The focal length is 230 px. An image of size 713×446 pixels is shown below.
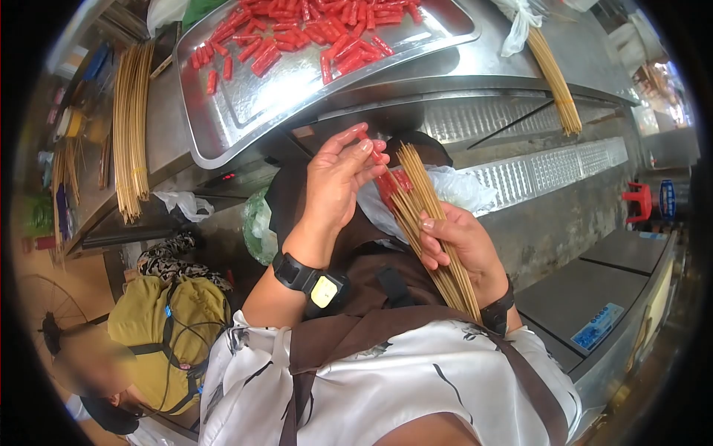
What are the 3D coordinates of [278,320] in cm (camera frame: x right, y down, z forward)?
(-10.1, 13.3, 25.7)

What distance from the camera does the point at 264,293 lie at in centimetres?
26.5

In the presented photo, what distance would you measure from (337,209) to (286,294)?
127 mm

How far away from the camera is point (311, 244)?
10.19 inches

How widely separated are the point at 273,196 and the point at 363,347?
1.440 feet

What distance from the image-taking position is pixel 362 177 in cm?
29.2

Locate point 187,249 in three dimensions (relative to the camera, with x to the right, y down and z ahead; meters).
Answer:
(-0.849, 0.167, 0.895)

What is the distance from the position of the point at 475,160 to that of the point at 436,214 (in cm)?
93.0

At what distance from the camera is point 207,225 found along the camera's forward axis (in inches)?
40.70

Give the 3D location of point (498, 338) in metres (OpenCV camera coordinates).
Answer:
(0.150, 0.132, 0.185)

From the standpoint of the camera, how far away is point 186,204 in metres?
0.432

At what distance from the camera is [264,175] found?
2.277ft

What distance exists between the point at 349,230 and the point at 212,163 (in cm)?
22.9

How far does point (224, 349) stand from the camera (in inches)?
7.75

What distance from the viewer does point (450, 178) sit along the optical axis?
0.354m

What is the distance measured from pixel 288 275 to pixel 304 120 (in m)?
0.221

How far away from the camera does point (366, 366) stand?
162 millimetres

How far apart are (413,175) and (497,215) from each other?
0.995 meters
